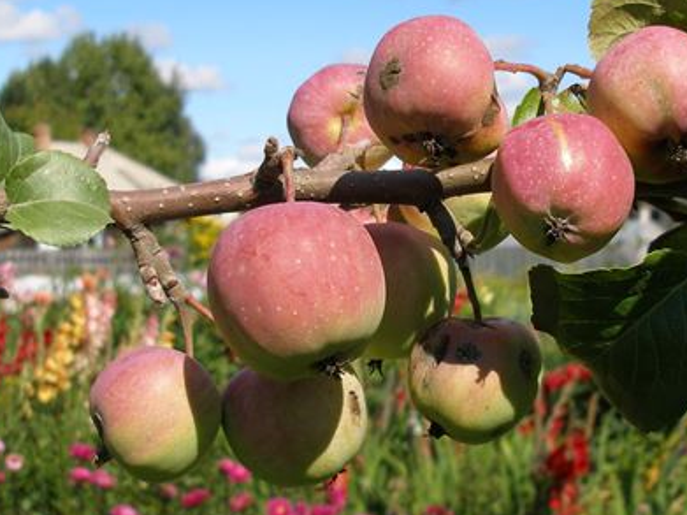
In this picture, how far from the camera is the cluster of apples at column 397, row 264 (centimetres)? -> Somewhere near 67.4 centimetres.
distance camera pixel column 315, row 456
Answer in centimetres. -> Estimated at 68.0 centimetres.
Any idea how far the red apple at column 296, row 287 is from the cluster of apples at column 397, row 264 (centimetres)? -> 6.3 centimetres or so.
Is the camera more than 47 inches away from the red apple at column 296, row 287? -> No.
